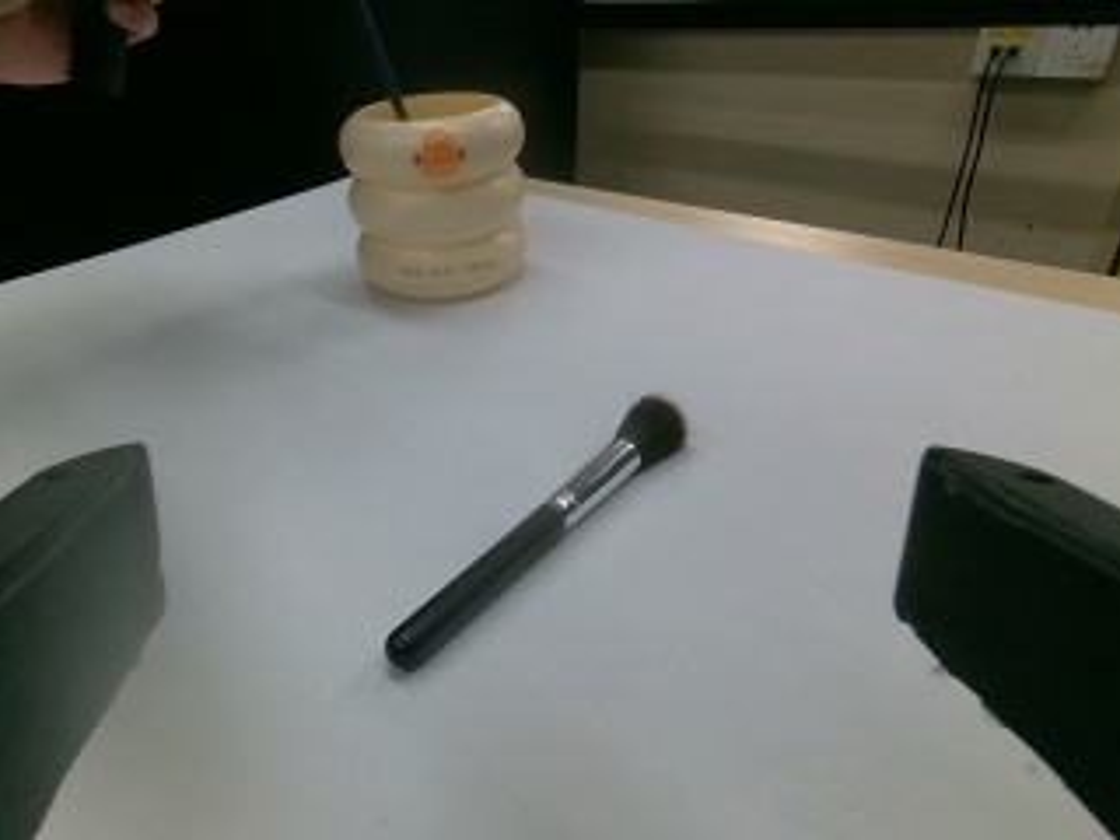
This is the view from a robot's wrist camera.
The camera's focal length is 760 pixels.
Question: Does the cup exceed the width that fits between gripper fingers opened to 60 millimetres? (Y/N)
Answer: Y

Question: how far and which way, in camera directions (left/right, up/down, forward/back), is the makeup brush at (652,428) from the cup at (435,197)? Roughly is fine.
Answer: 84 millimetres to the right; 120 millimetres down; 116 millimetres back

